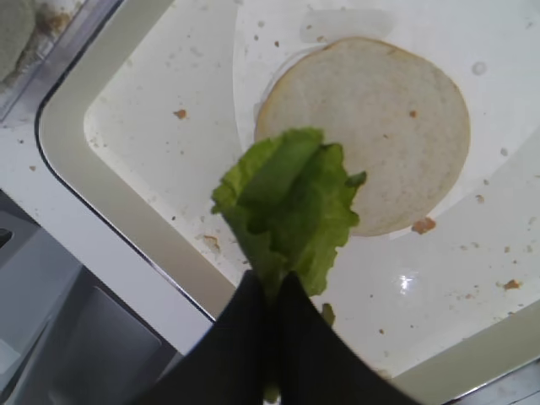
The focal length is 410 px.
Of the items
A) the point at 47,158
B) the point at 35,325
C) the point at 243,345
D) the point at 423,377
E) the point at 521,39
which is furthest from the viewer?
the point at 35,325

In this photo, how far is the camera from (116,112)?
0.219 meters

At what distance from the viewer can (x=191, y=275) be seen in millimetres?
232

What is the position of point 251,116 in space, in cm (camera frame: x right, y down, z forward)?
(-1.0, -3.7, 20.7)

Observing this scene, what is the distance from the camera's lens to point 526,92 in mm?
183

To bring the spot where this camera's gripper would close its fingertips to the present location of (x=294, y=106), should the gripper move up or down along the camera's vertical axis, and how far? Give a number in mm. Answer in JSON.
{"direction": "up", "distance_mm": 71}

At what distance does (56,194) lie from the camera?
247mm

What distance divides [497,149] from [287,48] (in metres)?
0.109

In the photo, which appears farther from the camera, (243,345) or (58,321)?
(58,321)

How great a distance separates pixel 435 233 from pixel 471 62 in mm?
84

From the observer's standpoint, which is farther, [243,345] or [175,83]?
[175,83]

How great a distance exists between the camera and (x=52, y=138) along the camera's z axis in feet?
0.691

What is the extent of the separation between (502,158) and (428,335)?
0.354ft

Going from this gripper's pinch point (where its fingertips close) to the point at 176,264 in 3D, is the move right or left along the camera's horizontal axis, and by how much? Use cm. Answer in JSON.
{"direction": "left", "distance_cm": 5.3}

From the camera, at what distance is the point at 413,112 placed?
0.181 m

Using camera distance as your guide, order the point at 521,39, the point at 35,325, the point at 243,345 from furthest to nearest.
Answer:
the point at 35,325
the point at 521,39
the point at 243,345

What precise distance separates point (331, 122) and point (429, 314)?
12.4 centimetres

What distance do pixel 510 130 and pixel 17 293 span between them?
1.524 feet

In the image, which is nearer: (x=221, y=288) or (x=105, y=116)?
(x=105, y=116)

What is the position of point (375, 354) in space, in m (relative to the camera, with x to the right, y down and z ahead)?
(0.062, 0.098, 0.247)

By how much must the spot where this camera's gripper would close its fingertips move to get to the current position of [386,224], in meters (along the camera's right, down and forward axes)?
(0.056, -0.016, 0.083)

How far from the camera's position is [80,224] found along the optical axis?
0.830 feet

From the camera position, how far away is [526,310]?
219mm

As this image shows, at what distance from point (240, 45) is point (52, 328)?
38.4 cm

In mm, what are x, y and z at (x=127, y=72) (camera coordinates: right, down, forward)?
(-73, -60, 210)

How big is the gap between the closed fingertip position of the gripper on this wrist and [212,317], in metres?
0.120

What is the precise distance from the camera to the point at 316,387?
0.213ft
